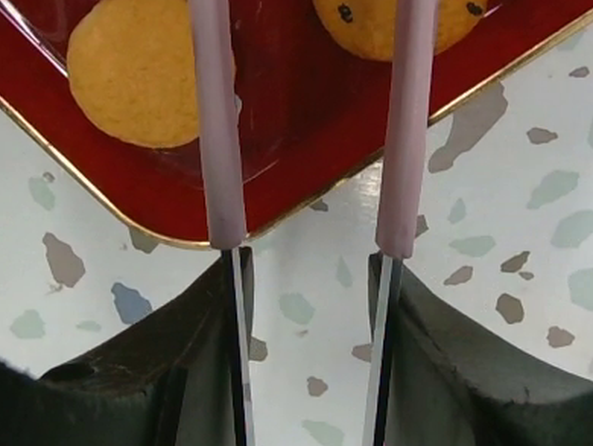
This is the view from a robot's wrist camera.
How much farther the point at (539, 280) is than the point at (189, 114) from the camera: 3.8 centimetres.
How much farther the point at (130, 288) is than the point at (502, 133) from the camera: 3.5 centimetres.
How much farther the point at (447, 270) is than the point at (580, 125) from the camera: 2.8 centimetres.
A string stretched from the point at (130, 288) to the point at (447, 270) would measure 10.4 centimetres.
